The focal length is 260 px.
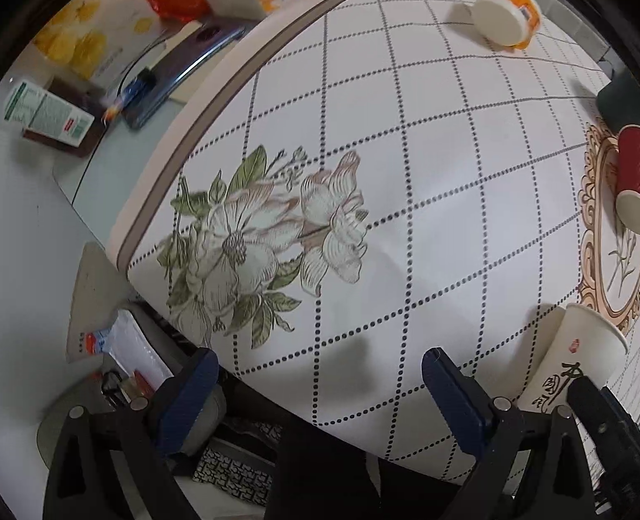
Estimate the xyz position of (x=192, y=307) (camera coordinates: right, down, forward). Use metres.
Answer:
(-0.095, 0.035, 0.172)

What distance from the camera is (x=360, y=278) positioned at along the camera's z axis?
0.160 metres

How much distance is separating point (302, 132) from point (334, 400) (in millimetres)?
191

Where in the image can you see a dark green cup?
[622, 102]

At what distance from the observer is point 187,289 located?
0.173 metres

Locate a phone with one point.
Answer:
(175, 69)

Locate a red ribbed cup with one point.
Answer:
(632, 179)

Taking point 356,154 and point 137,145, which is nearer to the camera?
point 356,154

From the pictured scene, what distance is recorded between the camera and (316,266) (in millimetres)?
164

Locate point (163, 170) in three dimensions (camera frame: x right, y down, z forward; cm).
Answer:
(-13.4, -7.9, 18.2)

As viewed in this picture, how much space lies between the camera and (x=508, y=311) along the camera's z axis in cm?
14.7

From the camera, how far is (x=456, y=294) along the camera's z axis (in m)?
0.153

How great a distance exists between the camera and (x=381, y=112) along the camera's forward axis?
16.3 cm

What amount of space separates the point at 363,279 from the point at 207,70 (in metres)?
0.245

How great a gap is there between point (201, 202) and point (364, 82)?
158 mm

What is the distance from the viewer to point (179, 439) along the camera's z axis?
0.200 feet

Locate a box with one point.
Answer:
[45, 113]

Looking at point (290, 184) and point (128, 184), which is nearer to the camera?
point (290, 184)

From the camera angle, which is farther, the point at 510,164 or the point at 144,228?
the point at 144,228

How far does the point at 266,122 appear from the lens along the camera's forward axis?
173 mm

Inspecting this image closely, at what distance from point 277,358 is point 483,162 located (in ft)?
0.676
